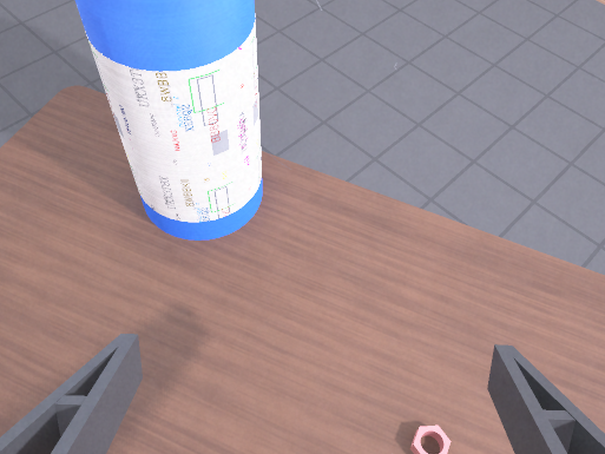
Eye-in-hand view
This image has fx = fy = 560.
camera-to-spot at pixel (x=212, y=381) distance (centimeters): 23
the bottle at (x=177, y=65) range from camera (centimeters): 19
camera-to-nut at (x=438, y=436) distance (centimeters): 22
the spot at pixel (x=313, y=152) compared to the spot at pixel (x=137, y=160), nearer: spot at pixel (x=137, y=160)
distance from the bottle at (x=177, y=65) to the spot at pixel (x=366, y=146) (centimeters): 15
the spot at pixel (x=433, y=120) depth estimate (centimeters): 32
